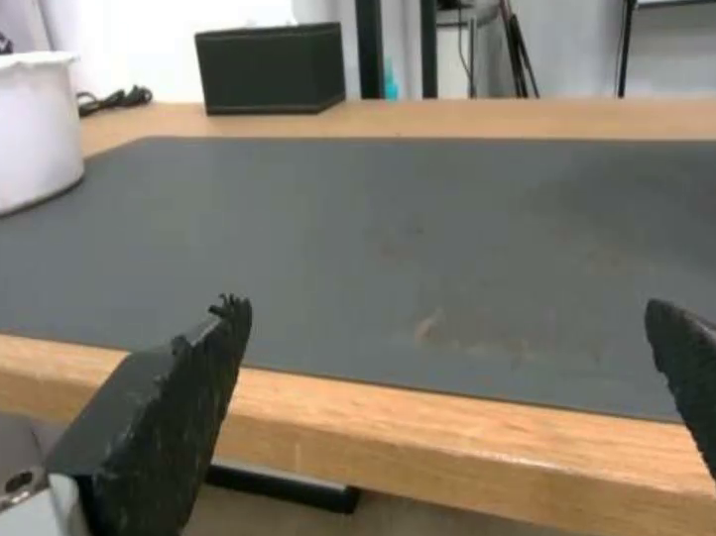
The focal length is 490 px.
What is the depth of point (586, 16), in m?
2.712
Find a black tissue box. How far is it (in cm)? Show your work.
Location: (259, 70)
Edge pixels: (201, 76), (343, 66)
Span in pixels = sqrt((343 - 201)^2 + (76 - 66)^2) = 142 px
Physical span: about 22.3 cm
Depth = focal length * physical span / span in pixels = 490 * 22.3 / 142 = 77.0 cm
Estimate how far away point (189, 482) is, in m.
0.099
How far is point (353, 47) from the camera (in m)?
1.054
